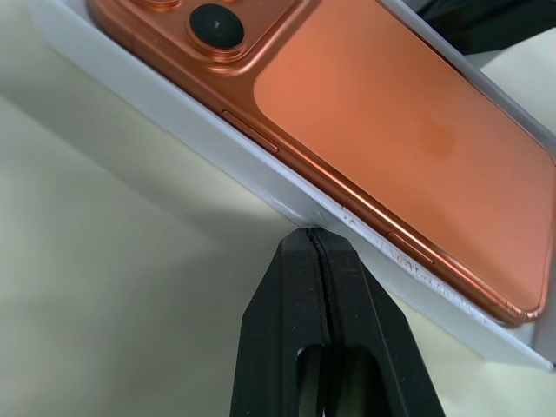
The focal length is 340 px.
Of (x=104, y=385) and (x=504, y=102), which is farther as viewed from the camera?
(x=504, y=102)

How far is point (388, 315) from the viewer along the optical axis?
62 mm

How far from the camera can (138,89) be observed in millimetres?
85

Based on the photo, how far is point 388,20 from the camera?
0.112 meters

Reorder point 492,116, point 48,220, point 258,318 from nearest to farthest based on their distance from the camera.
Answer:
point 258,318 → point 48,220 → point 492,116

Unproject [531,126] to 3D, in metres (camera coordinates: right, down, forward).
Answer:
(0.097, -0.032, 0.130)

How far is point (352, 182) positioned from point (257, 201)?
1.13 inches

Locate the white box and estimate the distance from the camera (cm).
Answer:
[233,149], 8.6 cm

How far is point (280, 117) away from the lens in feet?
0.273

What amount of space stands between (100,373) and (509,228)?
0.120 m

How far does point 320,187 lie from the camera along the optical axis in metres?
0.087

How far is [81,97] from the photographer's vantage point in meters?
0.090

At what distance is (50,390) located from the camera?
73 millimetres

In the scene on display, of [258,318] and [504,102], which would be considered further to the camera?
[504,102]

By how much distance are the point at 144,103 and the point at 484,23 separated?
118 mm

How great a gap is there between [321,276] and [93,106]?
7.4 centimetres

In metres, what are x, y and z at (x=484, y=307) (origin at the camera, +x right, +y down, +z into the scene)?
(0.058, 0.027, 0.096)

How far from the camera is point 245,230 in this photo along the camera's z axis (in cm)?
9.8
